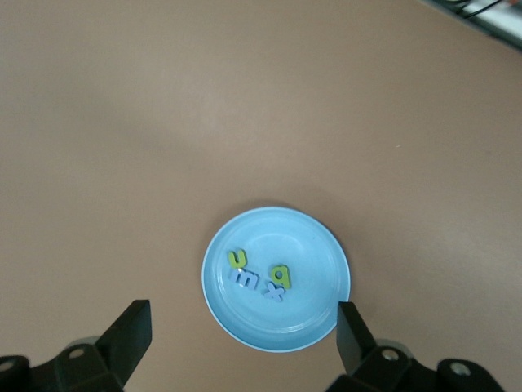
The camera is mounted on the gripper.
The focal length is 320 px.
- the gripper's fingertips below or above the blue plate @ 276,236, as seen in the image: below
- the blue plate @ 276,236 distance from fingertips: 0.275 meters
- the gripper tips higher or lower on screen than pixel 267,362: higher
